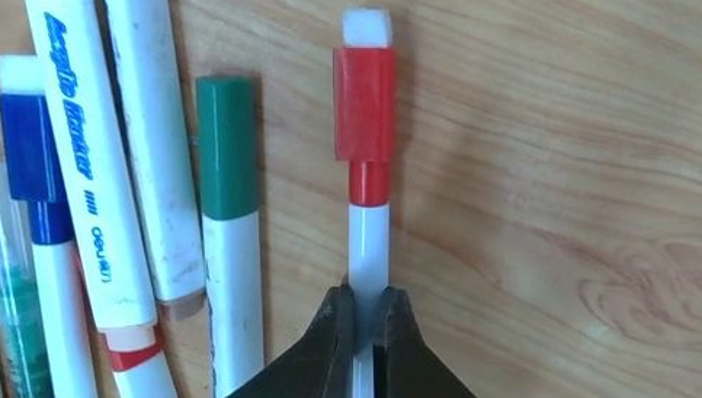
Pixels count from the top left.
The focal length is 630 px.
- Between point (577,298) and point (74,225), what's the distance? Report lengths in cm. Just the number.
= 11.5
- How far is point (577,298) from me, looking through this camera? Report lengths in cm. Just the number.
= 14.6
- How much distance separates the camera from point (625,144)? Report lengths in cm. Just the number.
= 13.6
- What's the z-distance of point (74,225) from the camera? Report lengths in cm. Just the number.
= 13.8
